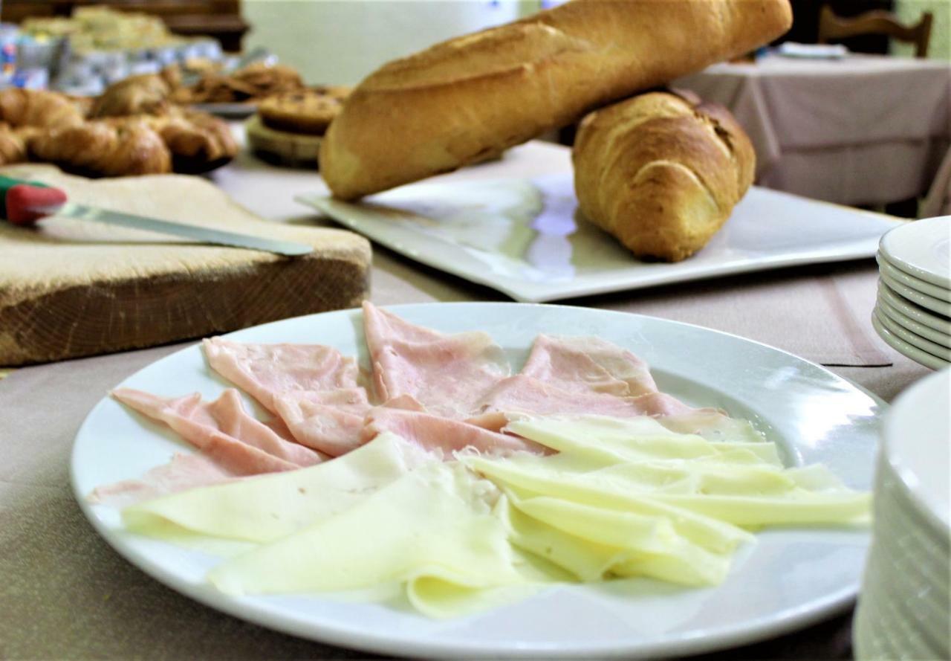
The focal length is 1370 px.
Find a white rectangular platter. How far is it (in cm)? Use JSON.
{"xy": [581, 253], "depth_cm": 87.0}
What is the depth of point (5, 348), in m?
0.702
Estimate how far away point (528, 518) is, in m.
0.515
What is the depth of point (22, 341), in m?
0.704
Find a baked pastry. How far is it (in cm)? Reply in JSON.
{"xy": [661, 172], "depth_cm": 83.9}
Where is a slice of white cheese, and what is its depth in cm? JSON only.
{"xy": [394, 545], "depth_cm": 49.4}
